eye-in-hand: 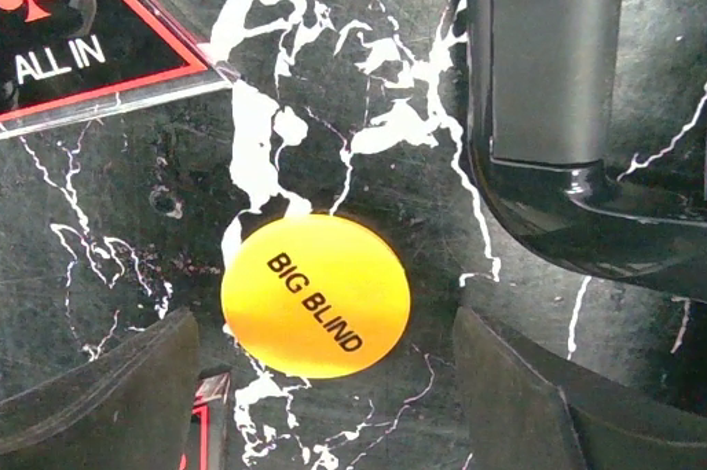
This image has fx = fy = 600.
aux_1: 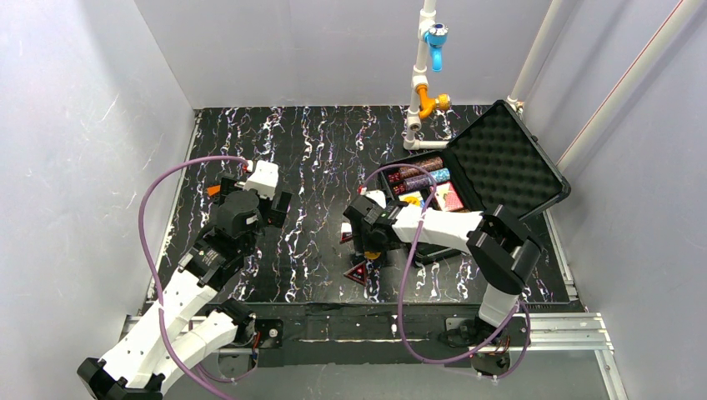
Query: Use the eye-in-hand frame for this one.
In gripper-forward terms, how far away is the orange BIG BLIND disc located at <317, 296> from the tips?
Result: 0.5cm
